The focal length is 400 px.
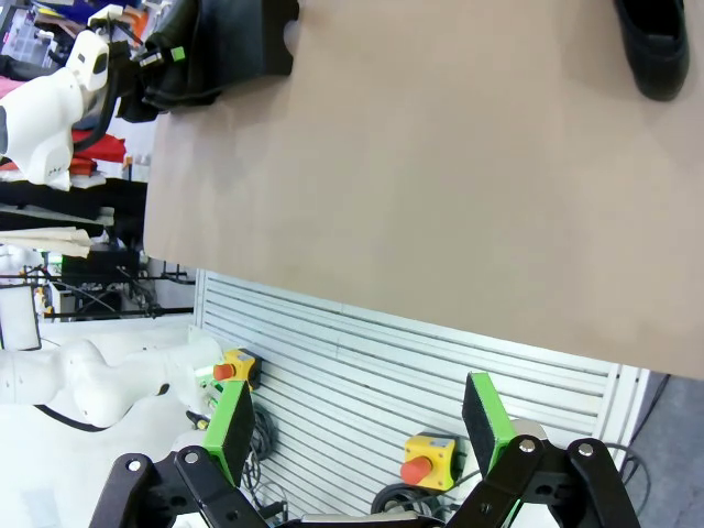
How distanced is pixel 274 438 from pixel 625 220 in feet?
2.73

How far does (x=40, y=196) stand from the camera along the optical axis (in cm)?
142.1

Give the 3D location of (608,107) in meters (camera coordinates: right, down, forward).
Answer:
(0.277, -0.178, 0.341)

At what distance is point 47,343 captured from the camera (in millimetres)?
882

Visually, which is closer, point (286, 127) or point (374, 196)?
point (374, 196)

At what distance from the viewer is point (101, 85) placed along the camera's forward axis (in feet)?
1.44

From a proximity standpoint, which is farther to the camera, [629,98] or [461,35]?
[461,35]

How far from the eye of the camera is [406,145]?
0.50 m

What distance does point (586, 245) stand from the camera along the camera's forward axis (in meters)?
0.37

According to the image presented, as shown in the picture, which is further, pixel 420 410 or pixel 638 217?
pixel 420 410

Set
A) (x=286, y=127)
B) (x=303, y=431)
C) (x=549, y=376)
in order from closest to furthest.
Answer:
(x=549, y=376) → (x=286, y=127) → (x=303, y=431)

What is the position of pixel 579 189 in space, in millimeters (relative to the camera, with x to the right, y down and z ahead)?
(241, -88, 370)

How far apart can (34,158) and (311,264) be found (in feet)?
1.48

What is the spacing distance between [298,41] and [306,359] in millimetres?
614

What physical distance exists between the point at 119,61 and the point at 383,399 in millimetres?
704

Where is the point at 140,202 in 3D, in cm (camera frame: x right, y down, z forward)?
(-115.2, -37.8, 194.2)

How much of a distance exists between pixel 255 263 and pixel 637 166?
591 millimetres

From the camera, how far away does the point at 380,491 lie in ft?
2.26

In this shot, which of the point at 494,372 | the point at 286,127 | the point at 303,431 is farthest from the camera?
the point at 303,431

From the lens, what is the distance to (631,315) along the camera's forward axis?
13.24 inches

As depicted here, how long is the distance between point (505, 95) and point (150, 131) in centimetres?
333.9

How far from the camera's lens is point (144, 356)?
0.83 meters

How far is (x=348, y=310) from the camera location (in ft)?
2.41
